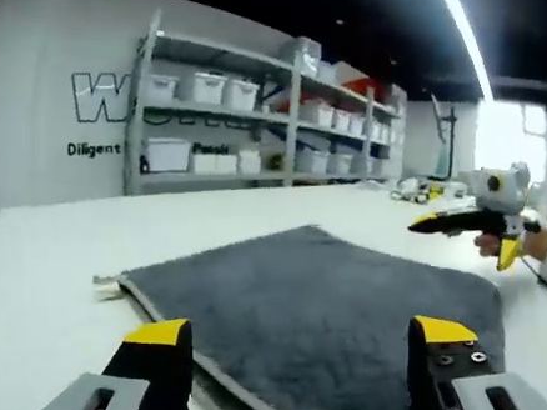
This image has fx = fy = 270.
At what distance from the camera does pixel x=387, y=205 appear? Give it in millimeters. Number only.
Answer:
923
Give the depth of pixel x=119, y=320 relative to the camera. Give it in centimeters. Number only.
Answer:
20
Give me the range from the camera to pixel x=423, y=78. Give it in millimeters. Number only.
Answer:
4264
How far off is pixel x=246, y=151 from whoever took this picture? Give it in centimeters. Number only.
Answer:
266
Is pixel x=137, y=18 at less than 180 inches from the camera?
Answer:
yes
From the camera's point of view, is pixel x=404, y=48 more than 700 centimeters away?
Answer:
no
